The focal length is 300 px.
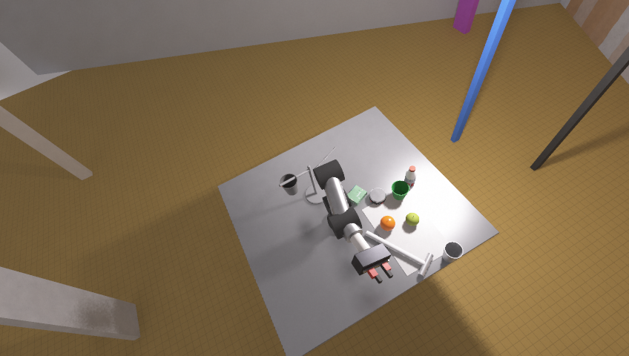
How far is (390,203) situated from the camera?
154.5 cm

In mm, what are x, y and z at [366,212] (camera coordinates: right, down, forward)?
(265, 177, 1538)

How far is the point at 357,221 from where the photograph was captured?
1.131 m

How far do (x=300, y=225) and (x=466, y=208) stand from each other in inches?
32.58

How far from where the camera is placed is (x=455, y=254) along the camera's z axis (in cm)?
134.8

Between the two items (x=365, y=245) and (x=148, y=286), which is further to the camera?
(x=148, y=286)

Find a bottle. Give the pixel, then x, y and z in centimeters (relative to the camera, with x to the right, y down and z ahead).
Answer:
(411, 176), at (47.7, -0.5, 147.6)

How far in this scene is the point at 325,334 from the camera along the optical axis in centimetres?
126.8

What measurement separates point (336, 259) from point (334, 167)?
0.488 m

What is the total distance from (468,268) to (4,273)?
261.1cm

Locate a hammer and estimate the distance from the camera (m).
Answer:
(405, 254), 1.374 m

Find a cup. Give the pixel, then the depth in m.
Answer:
(289, 185), 1.449 m

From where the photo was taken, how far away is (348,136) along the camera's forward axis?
182.2cm

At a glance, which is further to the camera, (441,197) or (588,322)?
(588,322)

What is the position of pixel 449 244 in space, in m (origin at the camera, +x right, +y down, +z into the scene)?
(0.597, 0.293, 1.320)

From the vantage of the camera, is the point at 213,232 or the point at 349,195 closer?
the point at 349,195

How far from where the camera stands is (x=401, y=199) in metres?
1.532

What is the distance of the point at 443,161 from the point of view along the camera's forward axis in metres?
2.529

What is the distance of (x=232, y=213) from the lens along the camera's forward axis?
165.0 centimetres

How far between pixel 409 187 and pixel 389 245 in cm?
33.6
